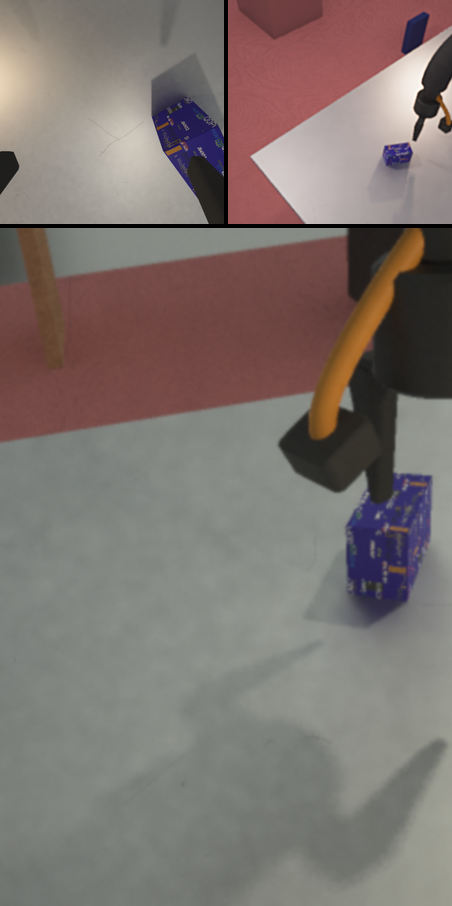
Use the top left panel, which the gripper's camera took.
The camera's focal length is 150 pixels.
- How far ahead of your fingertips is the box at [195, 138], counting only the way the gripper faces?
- The gripper's remaining advance to be level with the box at [195, 138] is 0.026m.
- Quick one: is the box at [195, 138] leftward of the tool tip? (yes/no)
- No
